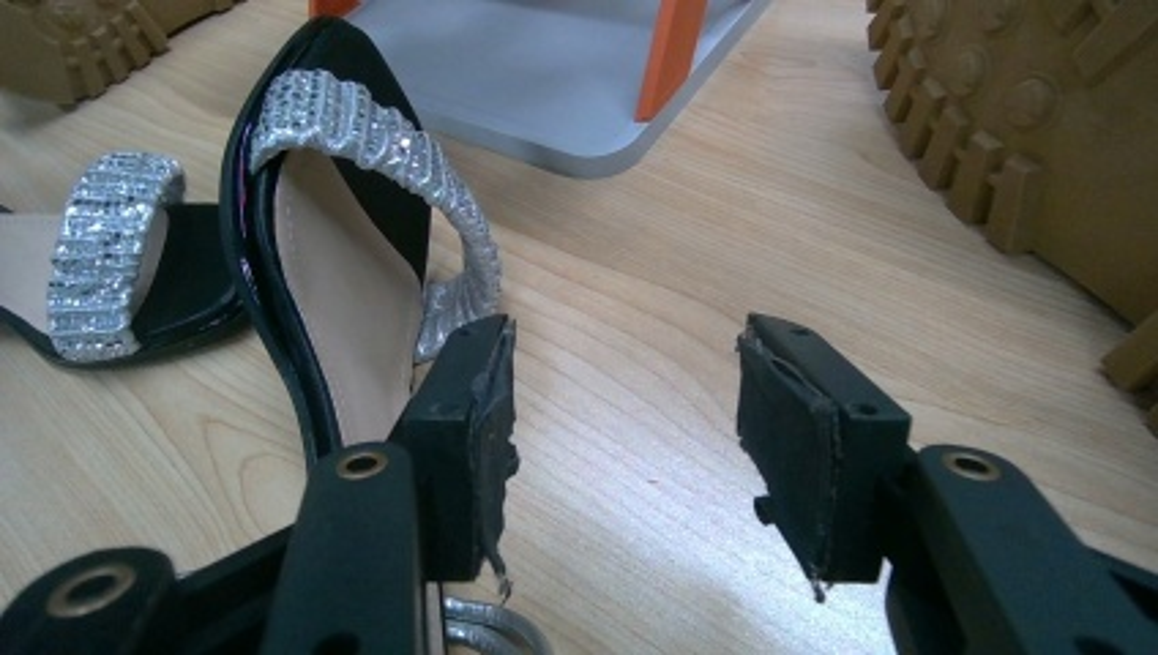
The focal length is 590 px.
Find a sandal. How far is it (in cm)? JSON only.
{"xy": [334, 170], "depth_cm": 18.4}
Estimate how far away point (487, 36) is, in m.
0.33
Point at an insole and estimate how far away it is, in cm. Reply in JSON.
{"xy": [350, 279], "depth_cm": 18.4}
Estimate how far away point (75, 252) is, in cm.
22.6
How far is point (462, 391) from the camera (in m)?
0.08
